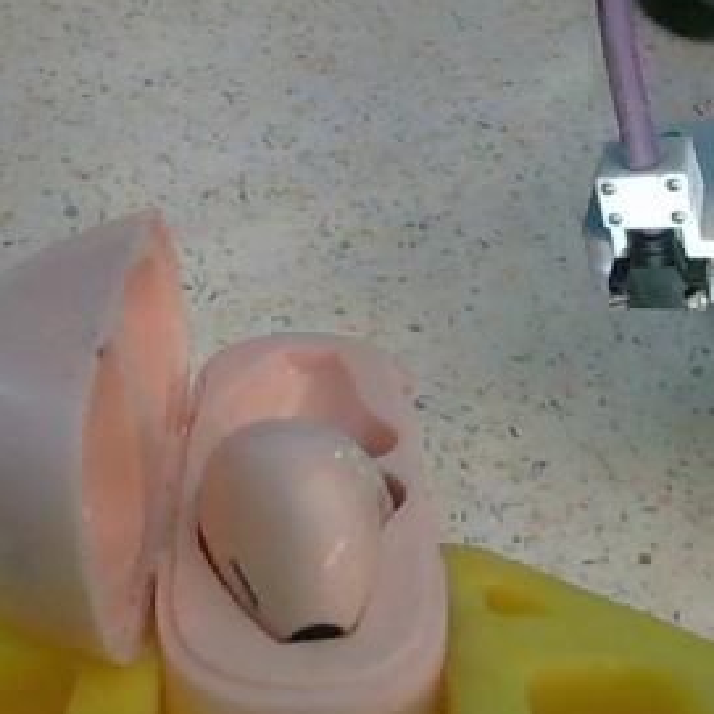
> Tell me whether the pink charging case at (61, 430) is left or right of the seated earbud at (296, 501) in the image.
Left.
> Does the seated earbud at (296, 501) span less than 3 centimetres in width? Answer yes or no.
Yes.
